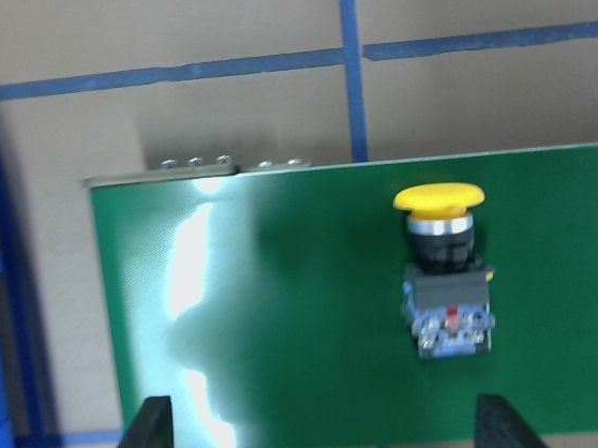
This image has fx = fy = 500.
What depth would a depth sensor at the camera report for pixel column 283, row 140? Tell me briefly. In camera coordinates, pixel column 283, row 140 has a depth of 31.8 cm.
Checking: how far is pixel column 283, row 140 from pixel column 337, row 433? Tell me briefly. The distance separating pixel column 283, row 140 and pixel column 337, row 433 is roughly 17.6 cm.
Depth estimate for pixel column 524, row 221, please. Tell me briefly. Measured from the camera, pixel column 524, row 221 is 25.3 cm away.
